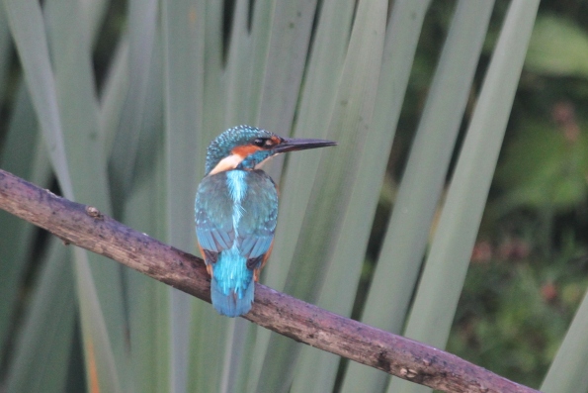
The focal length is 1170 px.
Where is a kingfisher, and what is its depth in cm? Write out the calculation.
Pixel: (238, 211)
Edges: (222, 314), (254, 128)
Span in pixels = sqrt((254 - 222)^2 + (314 - 128)^2) = 189 px
Physical span: about 11.0 cm
Distance = focal length * physical span / span in pixels = 1170 * 11.0 / 189 = 68.1 cm
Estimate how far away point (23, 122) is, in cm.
81.1
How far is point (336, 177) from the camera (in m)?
0.560
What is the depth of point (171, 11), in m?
0.623
